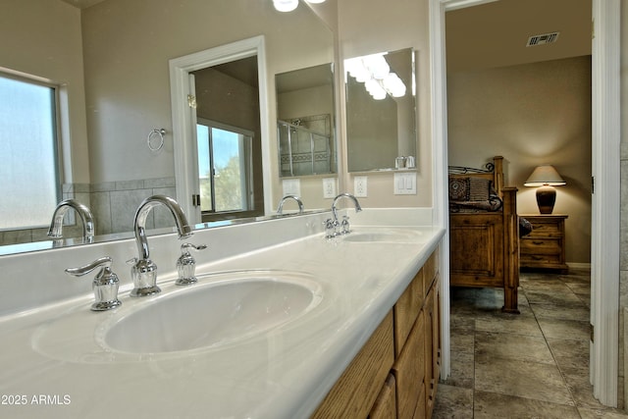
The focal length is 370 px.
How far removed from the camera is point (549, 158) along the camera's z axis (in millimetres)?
4633

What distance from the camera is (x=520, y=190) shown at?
4.72 metres

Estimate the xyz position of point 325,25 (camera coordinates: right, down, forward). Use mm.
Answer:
(63, -1031, 2053)

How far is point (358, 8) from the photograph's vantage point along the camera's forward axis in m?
2.12

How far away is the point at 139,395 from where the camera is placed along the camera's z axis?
0.34 meters

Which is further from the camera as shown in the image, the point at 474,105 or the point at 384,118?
the point at 474,105

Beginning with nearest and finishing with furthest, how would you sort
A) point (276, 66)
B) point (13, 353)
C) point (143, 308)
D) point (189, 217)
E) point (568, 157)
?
point (13, 353) < point (143, 308) < point (189, 217) < point (276, 66) < point (568, 157)

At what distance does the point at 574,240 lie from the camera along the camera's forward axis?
455cm

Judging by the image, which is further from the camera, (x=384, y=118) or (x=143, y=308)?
(x=384, y=118)

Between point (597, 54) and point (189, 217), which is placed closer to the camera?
point (189, 217)

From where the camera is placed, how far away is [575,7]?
288 cm

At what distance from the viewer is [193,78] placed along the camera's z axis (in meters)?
1.07

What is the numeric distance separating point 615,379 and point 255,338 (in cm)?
198

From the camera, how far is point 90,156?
76 cm

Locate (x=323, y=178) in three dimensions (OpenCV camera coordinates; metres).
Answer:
(0.05, -0.18, 2.06)

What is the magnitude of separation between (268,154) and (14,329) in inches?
42.4

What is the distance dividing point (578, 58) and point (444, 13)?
12.4 ft

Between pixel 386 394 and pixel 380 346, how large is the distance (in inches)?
4.6

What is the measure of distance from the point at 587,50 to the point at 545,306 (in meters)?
2.59

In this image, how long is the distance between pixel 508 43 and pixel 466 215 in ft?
6.16

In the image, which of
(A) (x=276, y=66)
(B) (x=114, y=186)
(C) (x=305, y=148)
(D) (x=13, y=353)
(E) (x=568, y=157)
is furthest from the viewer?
(E) (x=568, y=157)

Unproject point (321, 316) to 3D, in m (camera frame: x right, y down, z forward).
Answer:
(0.01, 0.16, 0.54)

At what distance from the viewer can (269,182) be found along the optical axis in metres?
1.53
